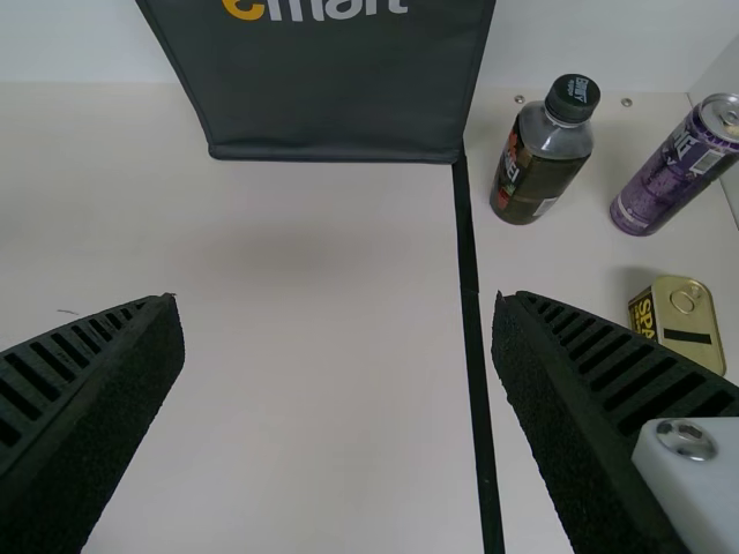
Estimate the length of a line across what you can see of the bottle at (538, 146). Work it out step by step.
Physical size ≈ 7.2 cm
Edge pixels: (509, 134), (583, 164)
Size in the image = √((583 − 509)² + (164 − 134)²) = 80 px
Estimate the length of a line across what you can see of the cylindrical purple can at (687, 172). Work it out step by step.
Physical size ≈ 5.5 cm
Edge pixels: (663, 144), (702, 190)
Size in the image = √((702 − 663)² + (190 − 144)²) = 60 px
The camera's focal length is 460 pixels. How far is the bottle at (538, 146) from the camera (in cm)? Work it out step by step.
Depth = focal length × physical size / size in the image = 460 × 7.2 / 80 = 41.4 cm
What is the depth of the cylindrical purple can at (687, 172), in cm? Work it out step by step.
Depth = focal length × physical size / size in the image = 460 × 5.5 / 60 = 42.2 cm
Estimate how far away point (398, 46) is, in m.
0.409
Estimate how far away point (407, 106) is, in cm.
47.3
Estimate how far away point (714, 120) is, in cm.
37.3
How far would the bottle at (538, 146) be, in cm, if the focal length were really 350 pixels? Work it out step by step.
Depth = focal length × physical size / size in the image = 350 × 7.2 / 80 = 31.5 cm
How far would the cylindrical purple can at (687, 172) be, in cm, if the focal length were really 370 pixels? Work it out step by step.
Depth = focal length × physical size / size in the image = 370 × 5.5 / 60 = 33.9 cm
